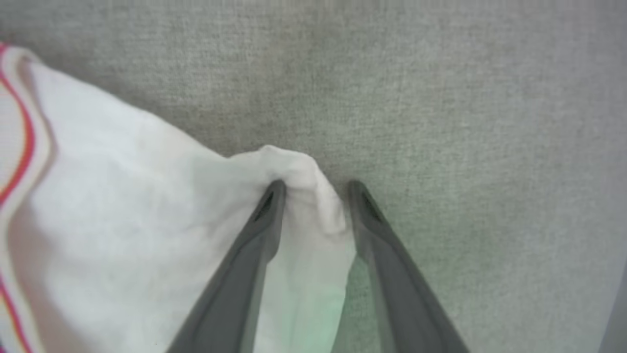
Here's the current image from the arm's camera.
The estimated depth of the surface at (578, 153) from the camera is 3.9 inches.
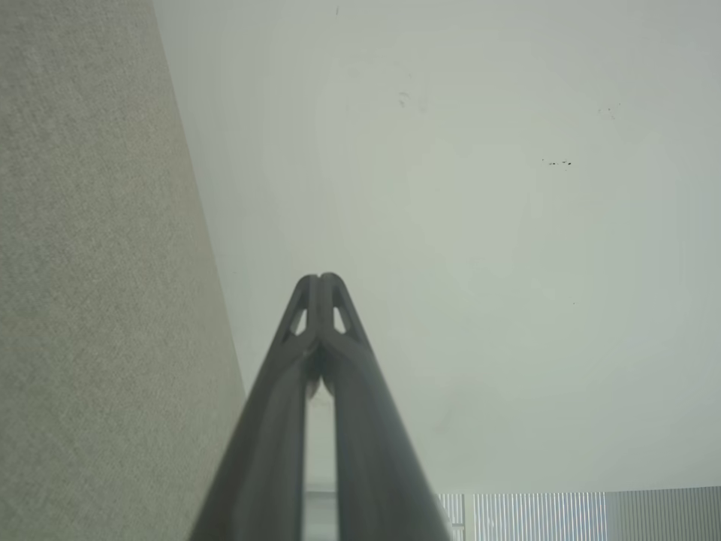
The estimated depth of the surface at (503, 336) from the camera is 31.2 inches.
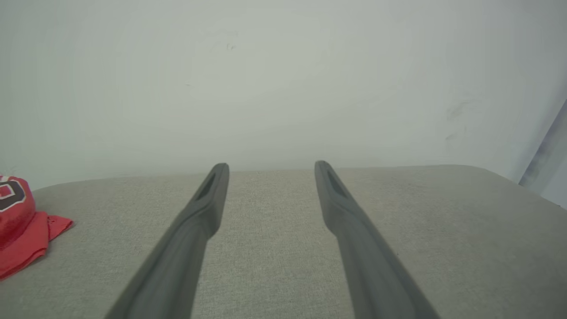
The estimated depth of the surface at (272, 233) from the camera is 11.9 inches.
